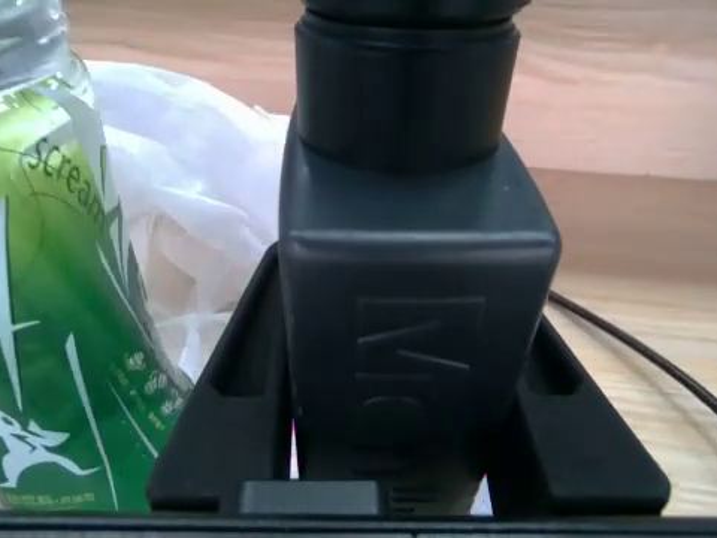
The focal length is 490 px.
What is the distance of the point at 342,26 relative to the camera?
6.1 centimetres

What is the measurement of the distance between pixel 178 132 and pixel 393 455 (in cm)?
18.9

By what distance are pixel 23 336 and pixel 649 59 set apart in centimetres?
38.8

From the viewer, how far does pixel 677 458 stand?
0.213 meters

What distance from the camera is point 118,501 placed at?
157 millimetres

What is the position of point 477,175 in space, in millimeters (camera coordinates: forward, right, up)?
(70, 17, 13)

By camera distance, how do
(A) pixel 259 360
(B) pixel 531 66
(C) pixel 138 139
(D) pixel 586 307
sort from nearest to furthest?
(A) pixel 259 360, (C) pixel 138 139, (D) pixel 586 307, (B) pixel 531 66

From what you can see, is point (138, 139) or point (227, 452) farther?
point (138, 139)

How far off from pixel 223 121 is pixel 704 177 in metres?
0.367

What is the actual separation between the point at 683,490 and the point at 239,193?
232mm

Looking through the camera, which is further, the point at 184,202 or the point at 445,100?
the point at 184,202

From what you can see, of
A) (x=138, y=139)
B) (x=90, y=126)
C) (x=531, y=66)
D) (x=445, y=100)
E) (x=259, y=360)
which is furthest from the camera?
(x=531, y=66)

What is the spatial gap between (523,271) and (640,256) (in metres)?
0.309

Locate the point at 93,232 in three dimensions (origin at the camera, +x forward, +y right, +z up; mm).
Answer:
(120, -67, 9)

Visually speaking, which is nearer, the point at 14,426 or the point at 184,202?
the point at 14,426

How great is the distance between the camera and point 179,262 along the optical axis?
24.5cm

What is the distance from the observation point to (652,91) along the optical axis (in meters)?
0.347

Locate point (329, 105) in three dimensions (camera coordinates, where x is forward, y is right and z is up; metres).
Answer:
(0.068, -0.004, 0.023)

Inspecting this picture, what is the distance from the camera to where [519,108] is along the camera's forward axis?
1.204ft

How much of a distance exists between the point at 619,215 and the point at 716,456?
0.624 ft

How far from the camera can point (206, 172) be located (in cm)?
23.0

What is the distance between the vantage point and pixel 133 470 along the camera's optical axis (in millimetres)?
157

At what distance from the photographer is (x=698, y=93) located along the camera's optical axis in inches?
13.49
